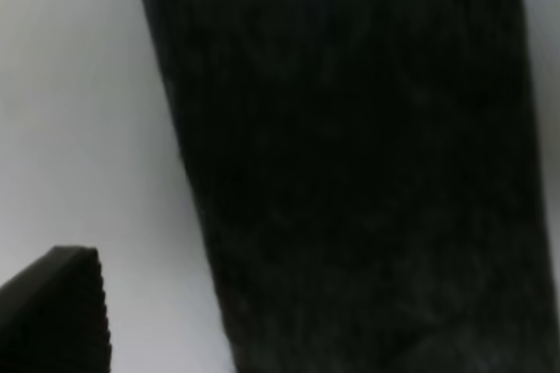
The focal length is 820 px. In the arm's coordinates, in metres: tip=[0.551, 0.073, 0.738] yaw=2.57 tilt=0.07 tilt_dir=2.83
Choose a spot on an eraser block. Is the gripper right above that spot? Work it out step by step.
Eraser block: pixel (346, 89)
Spot straight below the gripper: (387, 254)
Error right in the image: about -0.006 m
Error up in the image: about 0.027 m
Image right, in the arm's axes = (cos(yaw), sin(yaw)) = (cos(2.57), sin(2.57)) = (-0.841, 0.541)
Image up, in the arm's axes = (-sin(yaw), cos(yaw)) = (-0.541, -0.841)
Move = error right * image right + error up * image up = -0.006 * (-0.841, 0.541) + 0.027 * (-0.541, -0.841) = (-0.010, -0.026) m
Goal = tip + move = (0.551, 0.073) + (-0.010, -0.026) = (0.541, 0.047) m
Length of the move = sqrt((-0.010)^2 + (-0.026)^2) = 0.028 m
Lined up (within 0.02 m)? 0.028 >= 0.02, so no
